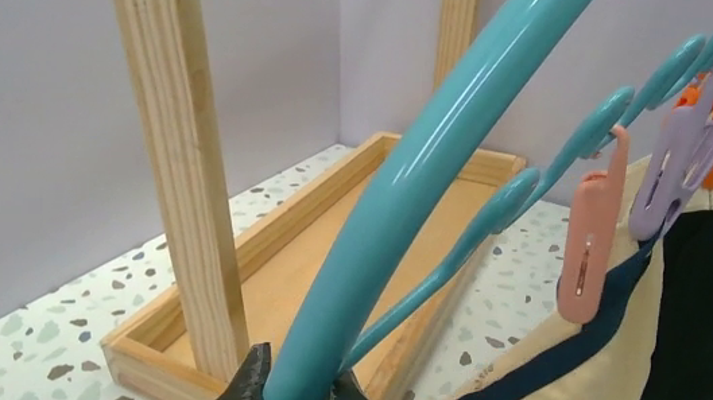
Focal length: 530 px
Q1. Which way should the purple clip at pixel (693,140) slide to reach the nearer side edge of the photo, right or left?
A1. right

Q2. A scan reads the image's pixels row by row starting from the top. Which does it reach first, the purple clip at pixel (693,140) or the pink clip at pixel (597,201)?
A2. the purple clip

